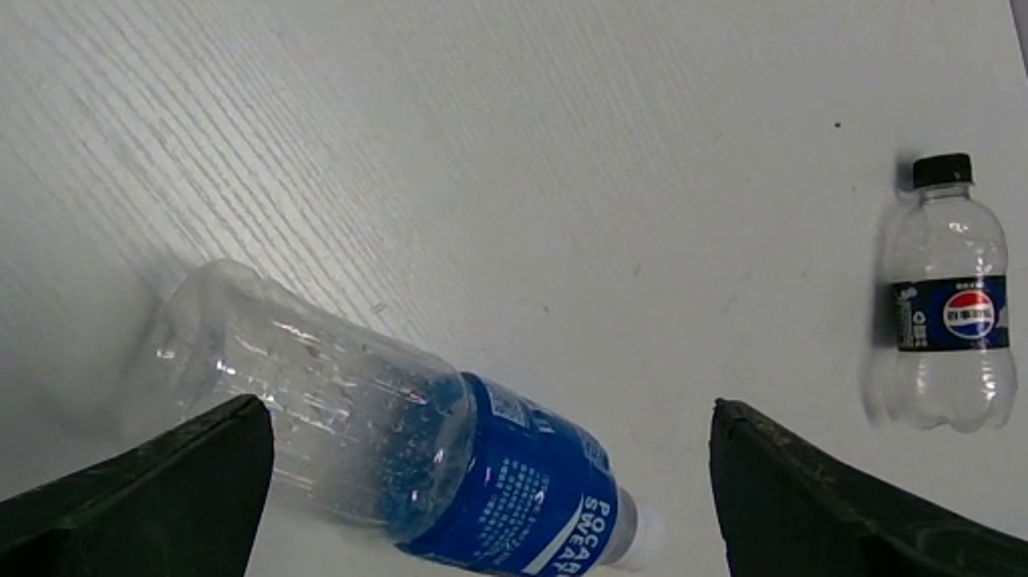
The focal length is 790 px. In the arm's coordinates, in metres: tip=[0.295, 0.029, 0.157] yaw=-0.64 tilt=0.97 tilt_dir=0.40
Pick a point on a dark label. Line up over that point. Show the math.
Dark label: pixel (944, 314)
Spot straight below the gripper: (248, 344)
Offset right in the image ≈ 0.360 m
Offset up in the image ≈ -0.001 m
Image right, in the arm's axes = (cos(yaw), sin(yaw)) = (cos(-0.64), sin(-0.64)) = (0.802, -0.597)
Image up, in the arm's axes = (-sin(yaw), cos(yaw)) = (0.597, 0.802)
Move = offset right · image right + offset up · image up = 0.360 · (0.802, -0.597) + (-0.001) · (0.597, 0.802) = (0.288, -0.216) m
Target = tip + move = (0.295, 0.029) + (0.288, -0.216) = (0.583, -0.187) m
Distance to move = √(0.288² + (-0.216)²) = 0.360 m
Already lined up (within 0.02 m)? 0.360 ≥ 0.02, so no
